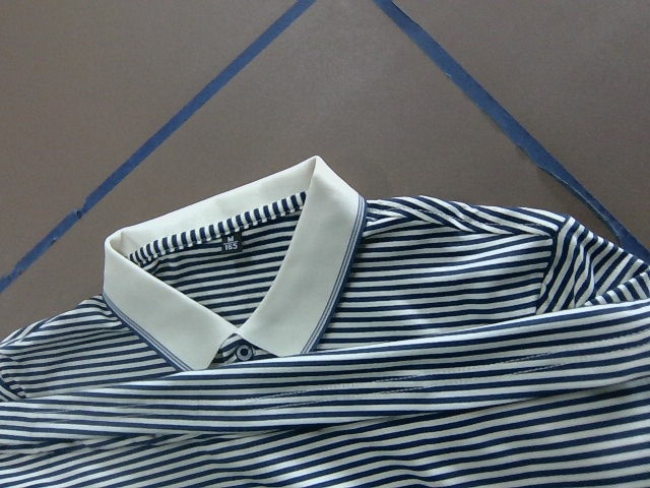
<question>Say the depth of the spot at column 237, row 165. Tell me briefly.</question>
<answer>That's 32.5 cm.</answer>
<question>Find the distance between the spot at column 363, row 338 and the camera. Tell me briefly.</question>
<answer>It's 27.5 cm away.</answer>
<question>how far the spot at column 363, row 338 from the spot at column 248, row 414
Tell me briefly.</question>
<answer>My estimate is 8.0 cm.</answer>
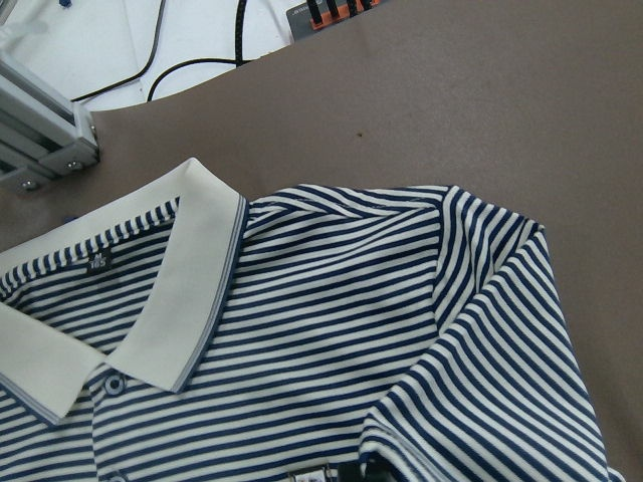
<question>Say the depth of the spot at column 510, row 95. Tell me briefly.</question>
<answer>That's 25.5 cm.</answer>
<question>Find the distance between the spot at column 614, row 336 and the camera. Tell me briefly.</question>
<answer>It's 21.2 cm away.</answer>
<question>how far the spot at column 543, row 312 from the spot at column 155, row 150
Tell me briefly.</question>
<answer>My estimate is 24.1 cm.</answer>
